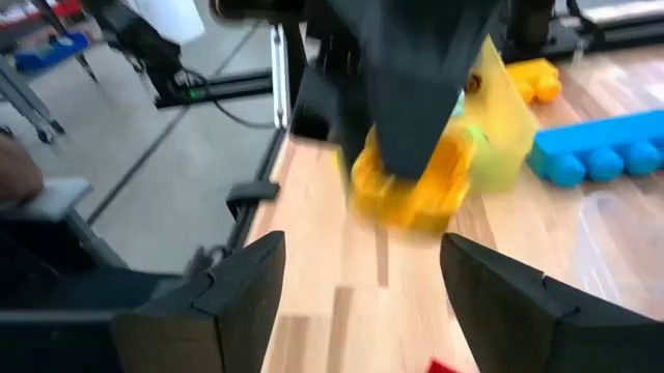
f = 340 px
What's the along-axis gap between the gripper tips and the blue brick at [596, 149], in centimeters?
20.2
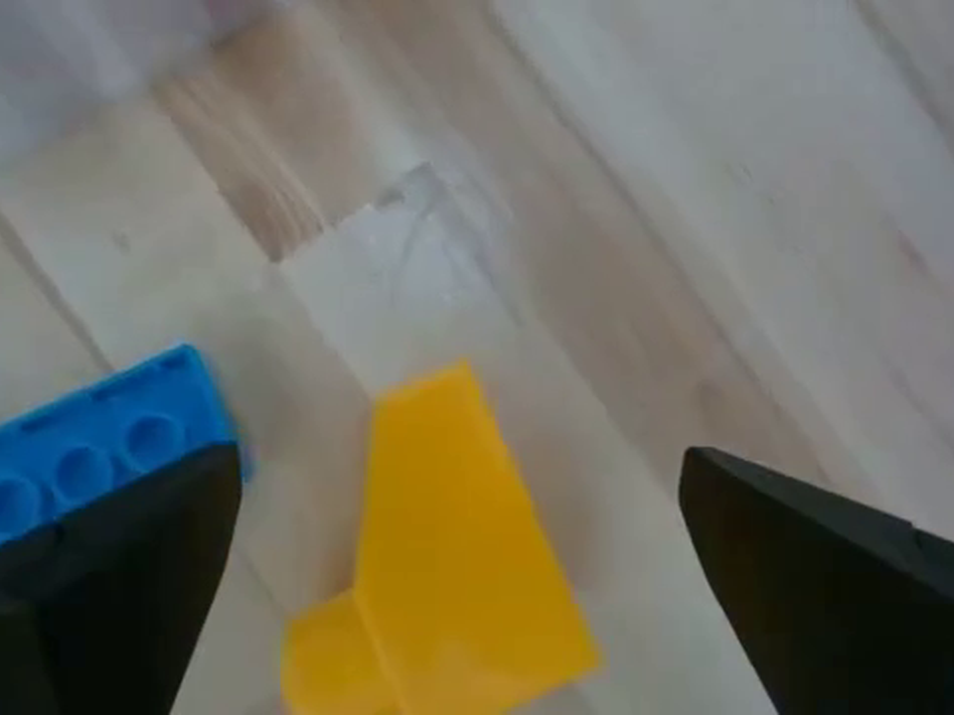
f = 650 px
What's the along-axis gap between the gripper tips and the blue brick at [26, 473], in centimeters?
2.1
